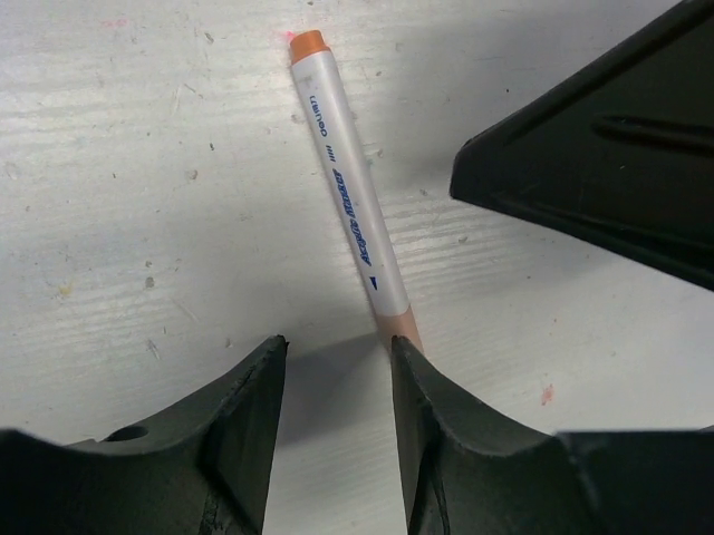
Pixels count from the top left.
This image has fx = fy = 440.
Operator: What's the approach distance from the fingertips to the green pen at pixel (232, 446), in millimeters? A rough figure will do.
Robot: I can't tell, because I don't see any green pen.
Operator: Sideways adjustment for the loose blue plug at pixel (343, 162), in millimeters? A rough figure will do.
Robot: I can't spot any loose blue plug.
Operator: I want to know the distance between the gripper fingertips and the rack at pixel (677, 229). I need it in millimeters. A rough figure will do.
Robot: The camera can't see the rack from here.
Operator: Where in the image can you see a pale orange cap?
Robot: (399, 326)
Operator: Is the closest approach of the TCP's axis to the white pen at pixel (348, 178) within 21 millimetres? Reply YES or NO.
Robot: NO
